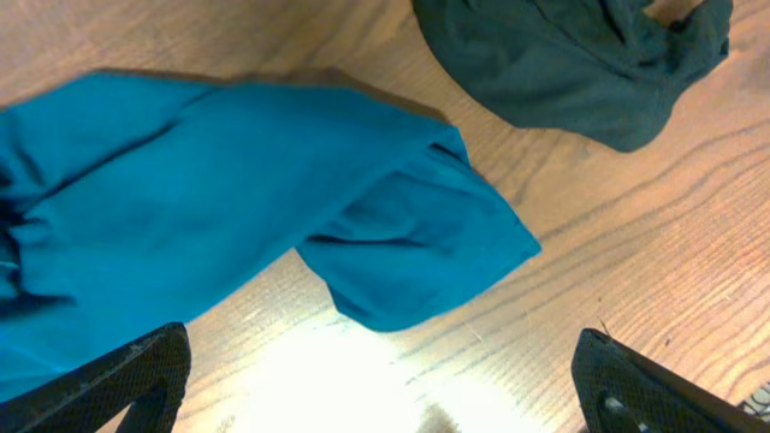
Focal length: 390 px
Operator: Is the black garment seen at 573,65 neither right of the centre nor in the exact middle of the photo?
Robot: no
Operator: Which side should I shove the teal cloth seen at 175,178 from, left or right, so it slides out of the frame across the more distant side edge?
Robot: left
